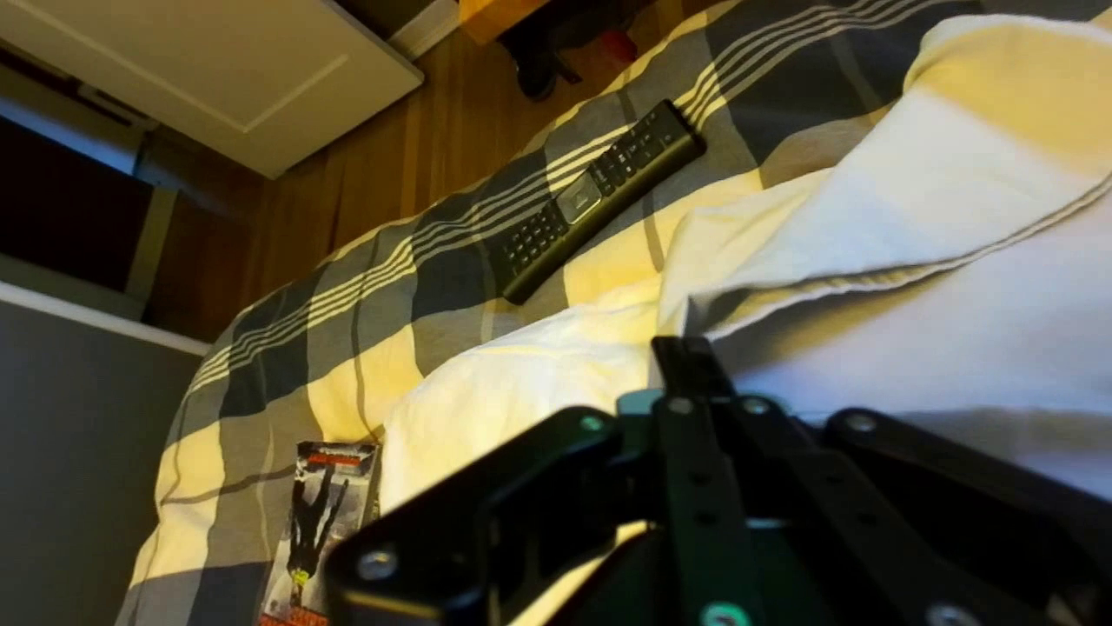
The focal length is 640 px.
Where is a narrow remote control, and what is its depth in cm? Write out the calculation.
Position in the image: (658, 146)
Opposite edges: (509, 270), (685, 124)
Apparent size = sqrt((685 - 509)^2 + (270 - 124)^2) = 229 px
Actual size ≈ 17.1 cm
Distance = focal length * actual size / apparent size = 640 * 17.1 / 229 = 47.8 cm
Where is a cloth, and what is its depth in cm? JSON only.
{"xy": [782, 70], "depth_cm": 40.6}
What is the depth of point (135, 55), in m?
2.036
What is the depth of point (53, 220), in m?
3.148
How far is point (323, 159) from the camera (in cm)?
243.8
